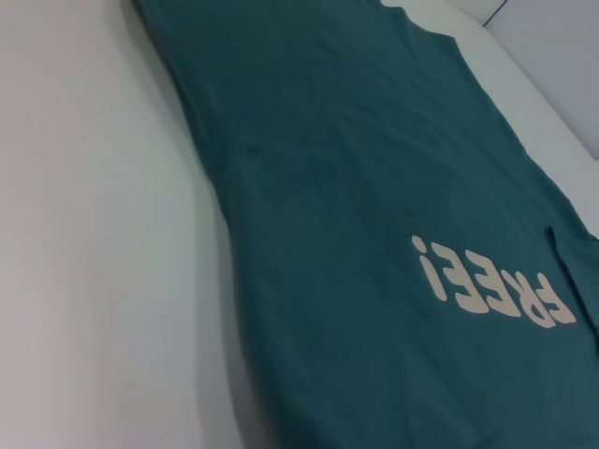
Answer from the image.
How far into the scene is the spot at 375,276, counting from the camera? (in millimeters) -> 322
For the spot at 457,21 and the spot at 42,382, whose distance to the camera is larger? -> spot at 457,21
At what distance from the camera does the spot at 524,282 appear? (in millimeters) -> 443
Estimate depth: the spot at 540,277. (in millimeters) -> 471
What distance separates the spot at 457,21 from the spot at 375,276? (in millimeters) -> 869
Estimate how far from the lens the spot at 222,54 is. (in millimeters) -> 398
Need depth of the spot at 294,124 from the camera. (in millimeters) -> 392
